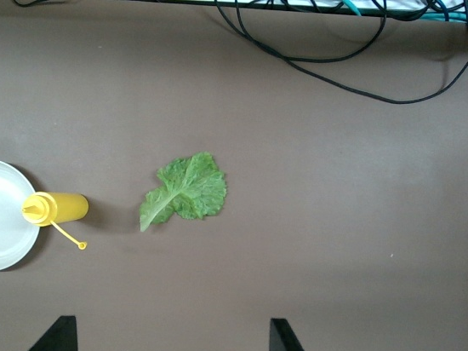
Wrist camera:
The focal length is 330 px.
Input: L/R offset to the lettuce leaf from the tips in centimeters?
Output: right: 0.6 cm
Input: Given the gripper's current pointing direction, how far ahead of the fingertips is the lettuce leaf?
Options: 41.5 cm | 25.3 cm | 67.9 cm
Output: 41.5 cm
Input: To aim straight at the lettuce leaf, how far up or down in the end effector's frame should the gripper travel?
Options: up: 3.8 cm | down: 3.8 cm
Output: up: 3.8 cm
